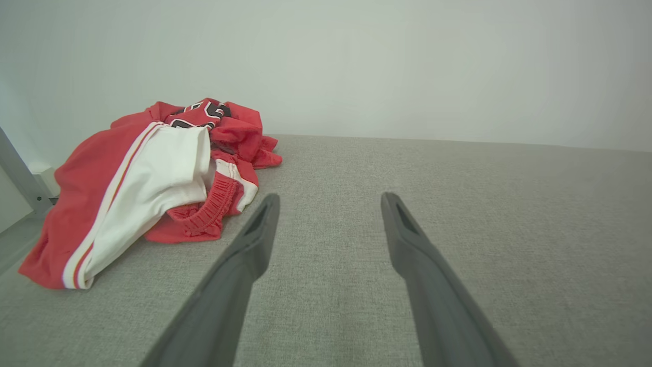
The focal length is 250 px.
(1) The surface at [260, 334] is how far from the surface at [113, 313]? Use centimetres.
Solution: 11.5 cm
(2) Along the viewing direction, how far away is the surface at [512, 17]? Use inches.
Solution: 19.8 in
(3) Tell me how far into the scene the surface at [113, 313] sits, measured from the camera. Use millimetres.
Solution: 178 mm
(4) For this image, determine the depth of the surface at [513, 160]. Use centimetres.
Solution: 37.8 cm
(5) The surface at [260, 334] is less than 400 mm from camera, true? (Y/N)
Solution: Y
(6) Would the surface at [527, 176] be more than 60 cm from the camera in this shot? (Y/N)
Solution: N
